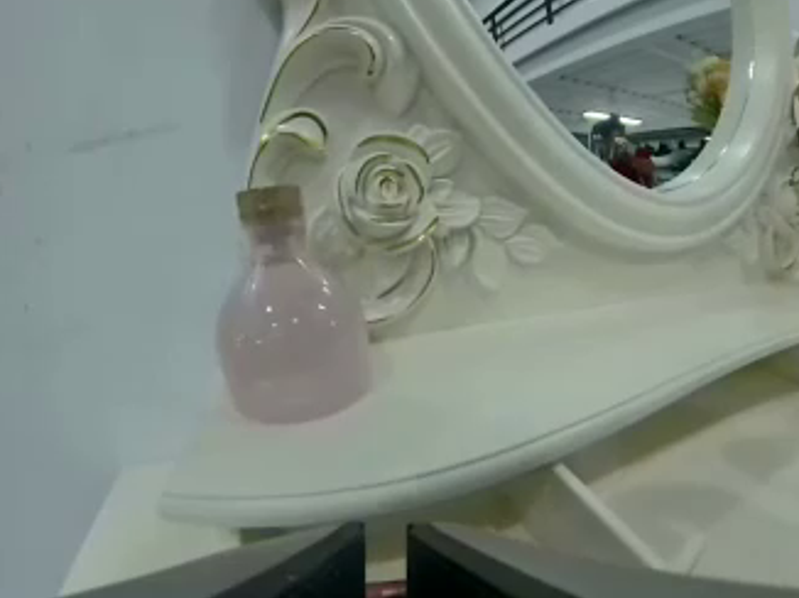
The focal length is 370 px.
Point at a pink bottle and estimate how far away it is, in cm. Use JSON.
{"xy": [292, 329], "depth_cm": 16.3}
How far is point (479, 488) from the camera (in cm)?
13.4
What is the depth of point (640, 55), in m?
2.826
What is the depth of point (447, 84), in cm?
19.3
